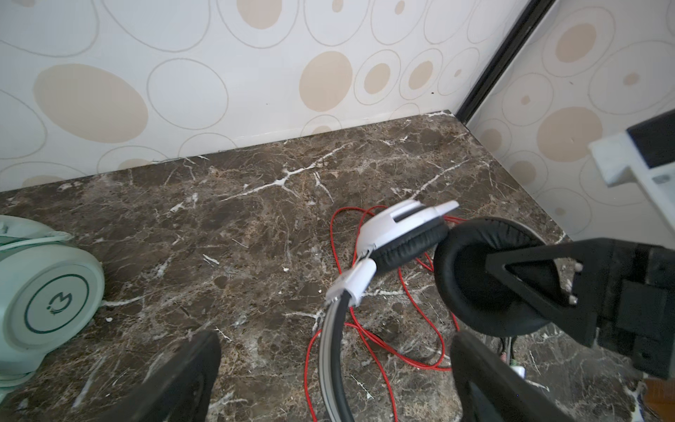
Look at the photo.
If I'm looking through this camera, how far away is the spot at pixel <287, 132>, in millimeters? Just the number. 471
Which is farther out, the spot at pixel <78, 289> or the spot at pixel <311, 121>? spot at pixel <311, 121>
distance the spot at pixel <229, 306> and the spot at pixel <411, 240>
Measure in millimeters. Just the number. 240
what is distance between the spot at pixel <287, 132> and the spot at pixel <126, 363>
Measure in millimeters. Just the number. 394
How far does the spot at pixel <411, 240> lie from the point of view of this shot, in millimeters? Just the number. 222
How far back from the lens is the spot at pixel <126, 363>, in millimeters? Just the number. 258
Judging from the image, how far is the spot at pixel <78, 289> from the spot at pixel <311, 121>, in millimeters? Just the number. 406
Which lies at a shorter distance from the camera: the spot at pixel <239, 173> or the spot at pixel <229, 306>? spot at pixel <229, 306>
